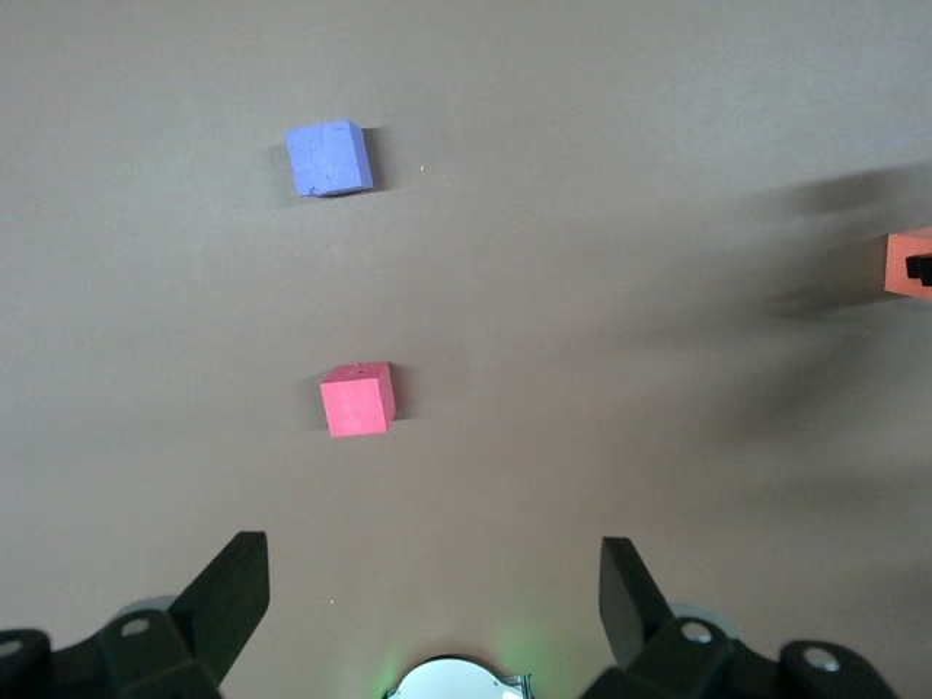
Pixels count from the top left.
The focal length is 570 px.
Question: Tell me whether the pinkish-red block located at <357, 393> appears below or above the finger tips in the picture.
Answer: above

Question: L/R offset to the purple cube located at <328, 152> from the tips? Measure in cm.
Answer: left 11.9 centimeters

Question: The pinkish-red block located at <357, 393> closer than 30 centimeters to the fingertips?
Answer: no

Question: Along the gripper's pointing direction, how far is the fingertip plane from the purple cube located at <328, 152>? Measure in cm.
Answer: 36.7 centimeters

